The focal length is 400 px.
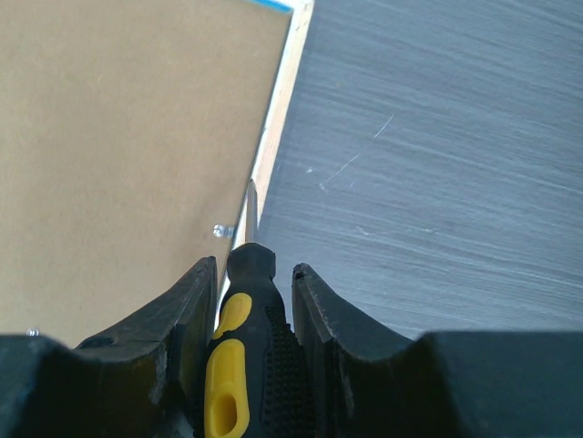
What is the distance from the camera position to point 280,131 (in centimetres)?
31.1

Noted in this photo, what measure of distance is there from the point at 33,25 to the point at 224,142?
164 millimetres

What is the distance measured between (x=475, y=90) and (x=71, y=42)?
0.351m

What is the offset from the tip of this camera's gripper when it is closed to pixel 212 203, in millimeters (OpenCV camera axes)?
(-45, -32, 145)

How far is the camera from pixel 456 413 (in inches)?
1.32

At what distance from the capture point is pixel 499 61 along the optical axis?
0.394 metres

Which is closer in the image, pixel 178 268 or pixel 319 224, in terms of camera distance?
pixel 178 268

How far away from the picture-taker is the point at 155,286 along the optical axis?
0.274 metres

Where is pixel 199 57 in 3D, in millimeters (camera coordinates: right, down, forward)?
(-73, -127, 307)

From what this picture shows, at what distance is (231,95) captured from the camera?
1.016 feet

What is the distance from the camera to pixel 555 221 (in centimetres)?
38.5

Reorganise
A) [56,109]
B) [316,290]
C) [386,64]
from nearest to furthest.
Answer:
[316,290], [56,109], [386,64]

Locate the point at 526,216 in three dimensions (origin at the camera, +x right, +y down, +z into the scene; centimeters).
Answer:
(21.5, -0.2, 37.7)

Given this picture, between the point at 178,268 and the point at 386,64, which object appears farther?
the point at 386,64

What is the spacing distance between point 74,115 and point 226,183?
0.396 feet

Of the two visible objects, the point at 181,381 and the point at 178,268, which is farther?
the point at 178,268

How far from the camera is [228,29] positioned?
1.039ft

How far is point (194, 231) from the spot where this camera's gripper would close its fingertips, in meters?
0.150

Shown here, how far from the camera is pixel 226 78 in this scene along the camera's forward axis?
1.018 ft

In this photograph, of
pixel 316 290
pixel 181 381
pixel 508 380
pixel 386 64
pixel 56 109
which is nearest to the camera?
pixel 508 380

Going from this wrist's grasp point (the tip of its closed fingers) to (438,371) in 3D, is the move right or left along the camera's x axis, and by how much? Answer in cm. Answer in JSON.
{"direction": "right", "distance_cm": 2.8}

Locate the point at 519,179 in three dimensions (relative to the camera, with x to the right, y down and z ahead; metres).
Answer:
(0.211, -0.037, 0.380)

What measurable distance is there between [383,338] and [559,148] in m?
0.410

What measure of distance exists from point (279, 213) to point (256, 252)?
0.536 feet

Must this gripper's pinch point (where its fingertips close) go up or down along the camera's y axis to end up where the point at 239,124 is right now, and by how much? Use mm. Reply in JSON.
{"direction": "up", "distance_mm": 94}

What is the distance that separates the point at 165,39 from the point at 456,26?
0.895 ft

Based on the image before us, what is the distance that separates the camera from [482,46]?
0.391 metres
